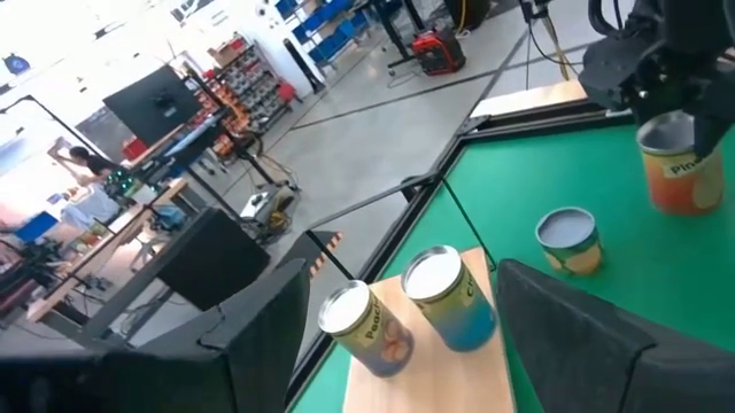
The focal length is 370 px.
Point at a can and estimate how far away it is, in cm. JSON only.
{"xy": [438, 280], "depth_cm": 35.9}
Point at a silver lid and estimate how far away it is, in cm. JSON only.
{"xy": [565, 227], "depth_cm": 43.0}
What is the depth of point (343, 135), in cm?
396.1
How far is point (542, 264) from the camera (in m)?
0.47
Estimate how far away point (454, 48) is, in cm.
347.2
